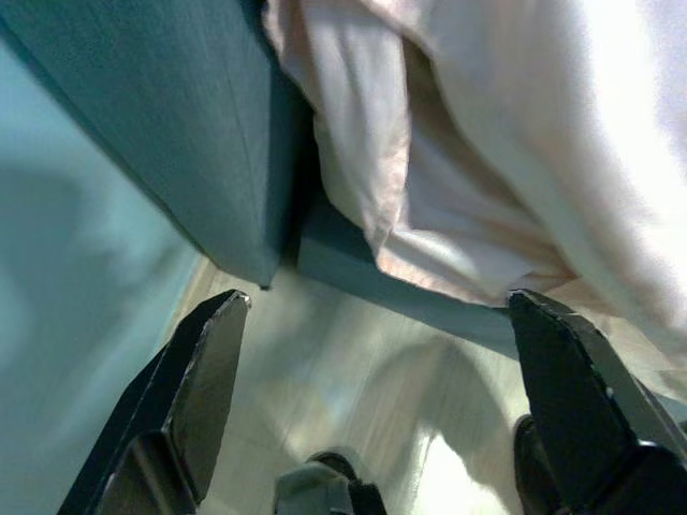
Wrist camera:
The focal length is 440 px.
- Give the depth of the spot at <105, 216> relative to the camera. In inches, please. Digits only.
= 12.2
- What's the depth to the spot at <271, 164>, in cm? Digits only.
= 27.2
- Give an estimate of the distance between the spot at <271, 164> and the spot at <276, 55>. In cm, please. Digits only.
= 8.4
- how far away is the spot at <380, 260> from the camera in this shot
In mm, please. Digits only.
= 244
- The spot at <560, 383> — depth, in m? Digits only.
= 0.084
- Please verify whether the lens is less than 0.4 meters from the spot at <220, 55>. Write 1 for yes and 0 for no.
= 1
